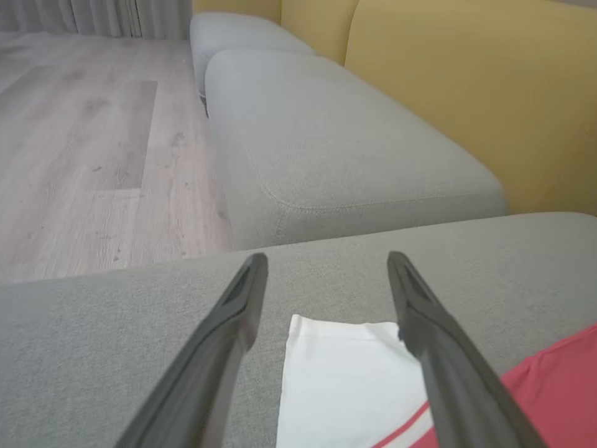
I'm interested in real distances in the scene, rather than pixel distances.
Q: Checking: how far is the spot at pixel (267,40) from the spot at pixel (449,109)?
A: Around 1031 mm
Q: Distance from the spot at pixel (252,307) to the spot at pixel (318,337)?
A: Around 184 mm
Q: which is nearer, the spot at pixel (252,307) or the spot at pixel (132,322)
A: The spot at pixel (252,307)
Q: Where along the depth axis is the spot at pixel (318,337), counting from the camera?
A: Around 253 mm
Q: Which is nearer in depth, the spot at pixel (267,40) or the spot at pixel (155,205)?
A: The spot at pixel (155,205)
Q: Is the spot at pixel (449,109) farther from the camera than the spot at pixel (139,43), or is it the other way around?
A: The spot at pixel (139,43)
Q: How far is the spot at pixel (155,205) away from the spot at pixel (132,322)?
A: Around 811 mm
